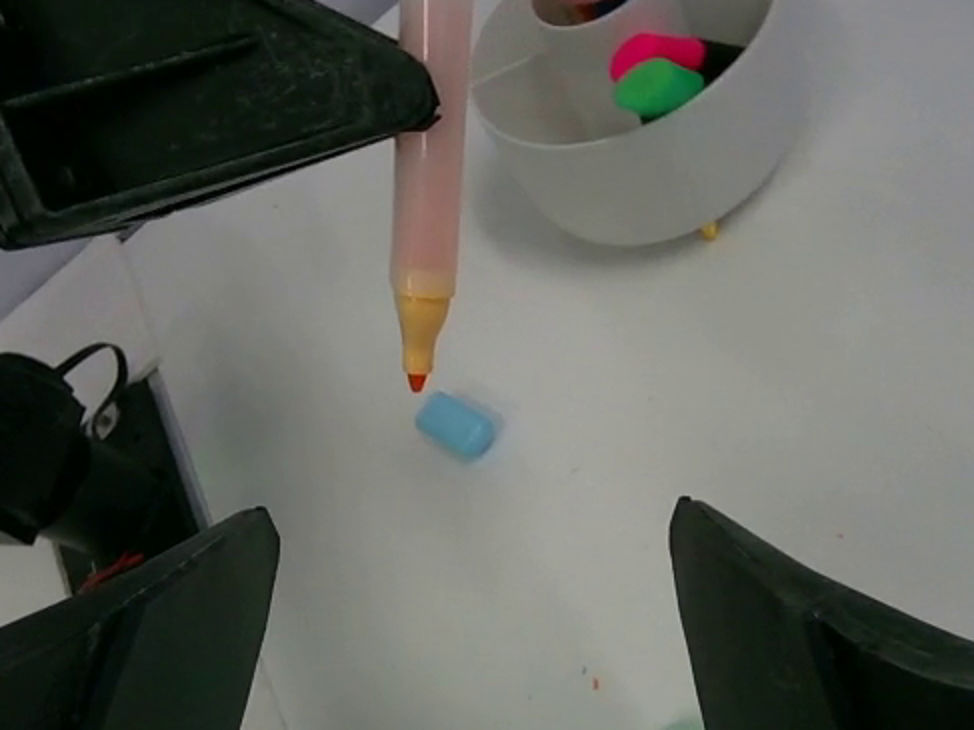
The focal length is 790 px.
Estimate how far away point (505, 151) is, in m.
0.370
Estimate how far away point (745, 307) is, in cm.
37.0
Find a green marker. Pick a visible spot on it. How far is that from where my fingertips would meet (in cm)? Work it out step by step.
Where the fingertips would meet: at (472, 522), depth ≈ 14.9 cm
Green marker: at (653, 89), depth ≈ 30.7 cm
Ahead = object depth − fingertip depth = 30.7 − 14.9 = 15.8 cm
Right of the fingertips ≈ 6.5 cm
Down from the fingertips ≈ -14.8 cm
Straight-line distance = √(ahead² + right² + down²) = √(15.8² + 6.5² + (-14.8)²) = 22.6 cm
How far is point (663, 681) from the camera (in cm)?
31.7
